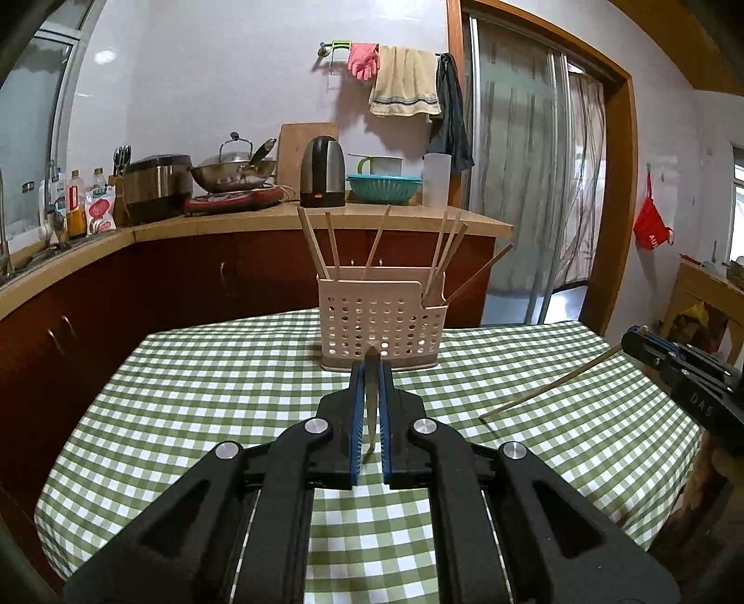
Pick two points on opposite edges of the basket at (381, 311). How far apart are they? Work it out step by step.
Real size ≈ 17.8 cm
Edge pixels: (320, 318), (445, 316)
Size in the image = √((445 - 320)² + (318 - 316)²) = 125 px
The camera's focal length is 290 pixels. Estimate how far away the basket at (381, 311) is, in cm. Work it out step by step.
Depth = focal length × real size / size in the image = 290 × 17.8 / 125 = 41.3 cm
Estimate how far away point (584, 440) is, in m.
0.270
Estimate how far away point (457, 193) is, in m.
1.213
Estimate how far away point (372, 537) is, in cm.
19.1
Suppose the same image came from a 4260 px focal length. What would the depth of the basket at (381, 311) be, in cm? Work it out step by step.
Depth = focal length × real size / size in the image = 4260 × 17.8 / 125 = 606.6 cm
